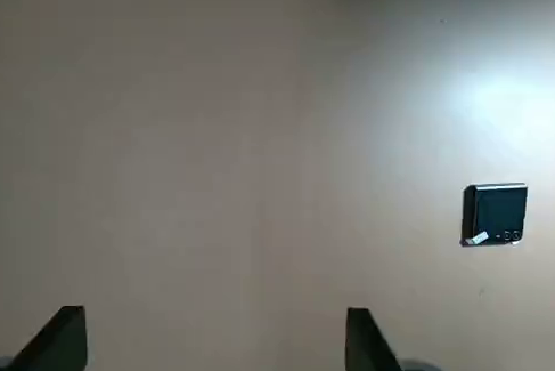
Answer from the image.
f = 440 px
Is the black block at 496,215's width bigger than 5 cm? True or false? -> true
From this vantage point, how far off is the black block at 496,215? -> approx. 62.9 cm
